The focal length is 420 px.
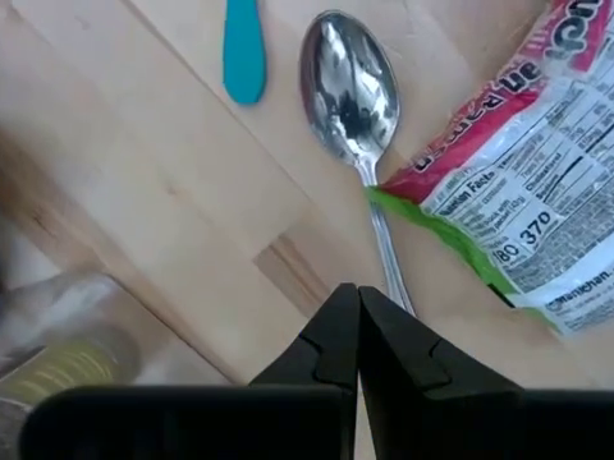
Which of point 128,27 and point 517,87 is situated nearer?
point 517,87

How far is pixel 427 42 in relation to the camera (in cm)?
16.7

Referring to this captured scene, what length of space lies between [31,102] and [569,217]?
0.799 feet

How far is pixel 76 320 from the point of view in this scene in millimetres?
239

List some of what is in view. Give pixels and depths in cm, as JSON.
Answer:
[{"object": "metal spoon", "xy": [352, 102], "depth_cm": 16.4}]

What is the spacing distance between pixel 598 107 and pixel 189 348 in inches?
8.48

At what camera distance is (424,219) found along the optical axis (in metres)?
0.159

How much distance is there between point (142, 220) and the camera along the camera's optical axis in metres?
0.215

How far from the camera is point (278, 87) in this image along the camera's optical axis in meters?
0.183

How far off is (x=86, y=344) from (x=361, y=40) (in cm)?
19.7

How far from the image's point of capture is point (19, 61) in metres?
0.203

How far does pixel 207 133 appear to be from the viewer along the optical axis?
196 millimetres

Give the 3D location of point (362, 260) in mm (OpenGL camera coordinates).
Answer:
(27, -14, -199)

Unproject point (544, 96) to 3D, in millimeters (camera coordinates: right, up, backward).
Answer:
(78, 44, -133)

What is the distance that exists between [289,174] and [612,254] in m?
0.130

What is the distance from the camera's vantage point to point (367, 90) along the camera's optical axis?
16.1 cm

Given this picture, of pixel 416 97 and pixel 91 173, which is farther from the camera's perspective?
pixel 91 173

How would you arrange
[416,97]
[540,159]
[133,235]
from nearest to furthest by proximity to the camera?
[540,159] → [416,97] → [133,235]
